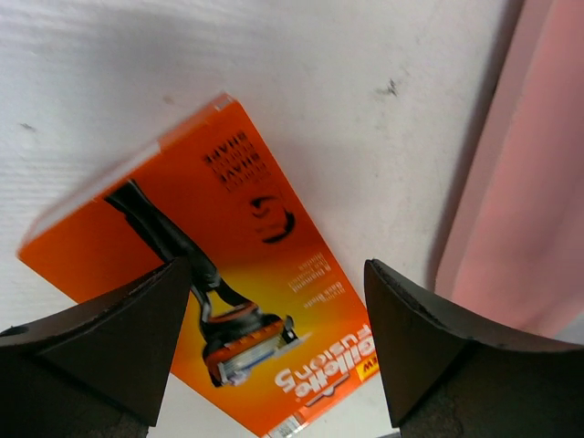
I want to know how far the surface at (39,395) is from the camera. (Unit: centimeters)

6.1 cm

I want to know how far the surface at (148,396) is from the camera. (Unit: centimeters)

10.6 cm

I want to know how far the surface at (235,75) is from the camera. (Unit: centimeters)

15.1 cm

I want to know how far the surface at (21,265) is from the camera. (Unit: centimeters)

15.2 cm

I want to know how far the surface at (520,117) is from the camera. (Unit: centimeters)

18.3 cm

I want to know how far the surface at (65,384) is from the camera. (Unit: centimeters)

6.7 cm

